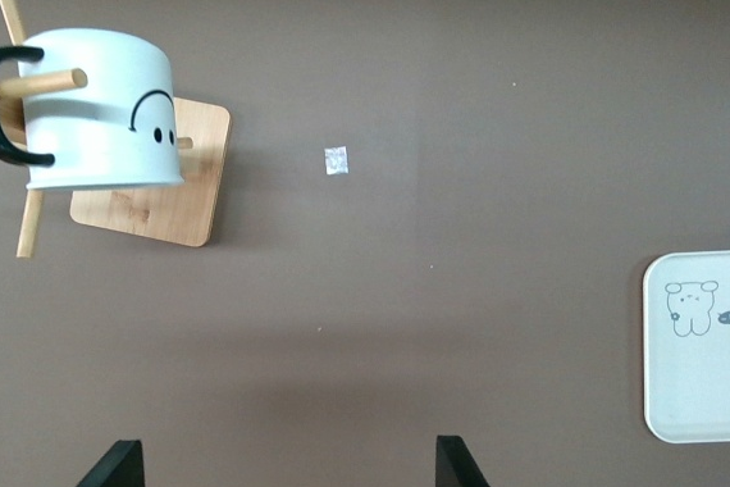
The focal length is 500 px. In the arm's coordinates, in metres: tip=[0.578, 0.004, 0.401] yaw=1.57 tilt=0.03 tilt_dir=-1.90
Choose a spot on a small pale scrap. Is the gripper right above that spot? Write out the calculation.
Small pale scrap: pixel (336, 162)
Where the gripper would land: (327, 288)
Gap right in the picture ~ 0.013 m
Gap up in the picture ~ 0.143 m
Picture right, in the arm's axes = (cos(yaw), sin(yaw)) = (cos(1.57), sin(1.57)) = (0.001, 1.000)
Picture up, in the arm's axes = (-sin(yaw), cos(yaw)) = (-1.000, 0.001)
Move = gap right * picture right + gap up * picture up = 0.013 * (0.001, 1.000) + 0.143 * (-1.000, 0.001) = (-0.143, 0.013) m
New position = tip + move = (0.578, 0.004) + (-0.143, 0.013) = (0.435, 0.017) m
Length of the move = sqrt((-0.143)**2 + 0.013**2) = 0.144 m
Lined up (within 0.02 m)? 0.144 >= 0.02, so no
